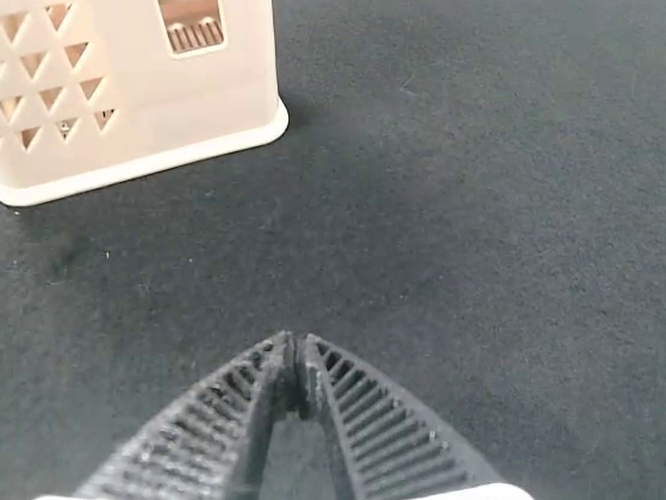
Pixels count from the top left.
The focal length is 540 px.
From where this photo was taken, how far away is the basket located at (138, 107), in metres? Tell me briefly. Roughly 0.271 m.
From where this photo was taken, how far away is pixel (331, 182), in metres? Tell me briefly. Roughly 0.278 m.
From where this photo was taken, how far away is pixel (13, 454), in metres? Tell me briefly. Roughly 0.196 m.
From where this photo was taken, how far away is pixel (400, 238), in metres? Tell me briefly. Roughly 0.255 m.
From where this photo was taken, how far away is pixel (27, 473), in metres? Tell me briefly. Roughly 0.192 m.
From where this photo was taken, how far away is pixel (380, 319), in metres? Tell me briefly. Roughly 0.231 m.
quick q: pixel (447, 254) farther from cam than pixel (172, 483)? yes
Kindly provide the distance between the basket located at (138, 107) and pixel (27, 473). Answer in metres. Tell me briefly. Around 0.170 m, point to point.
